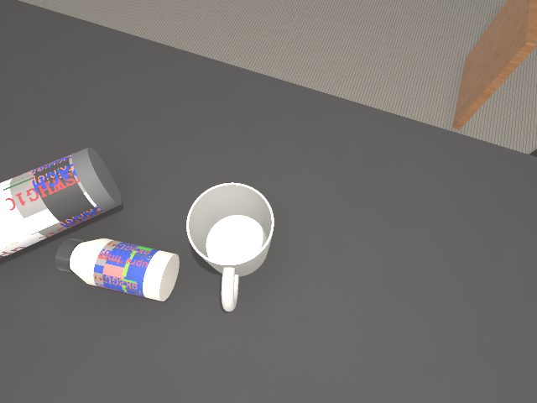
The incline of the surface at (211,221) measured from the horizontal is 86°.
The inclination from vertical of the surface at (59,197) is 52°.
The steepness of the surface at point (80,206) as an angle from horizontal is 65°.
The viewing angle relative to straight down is 23°.
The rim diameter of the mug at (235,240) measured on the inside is 6.8 cm.
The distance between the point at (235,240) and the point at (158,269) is 8.0 cm.
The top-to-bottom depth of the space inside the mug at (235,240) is 6.4 cm.
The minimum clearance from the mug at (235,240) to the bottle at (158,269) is 2.3 cm.
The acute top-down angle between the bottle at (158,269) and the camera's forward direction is 79°.
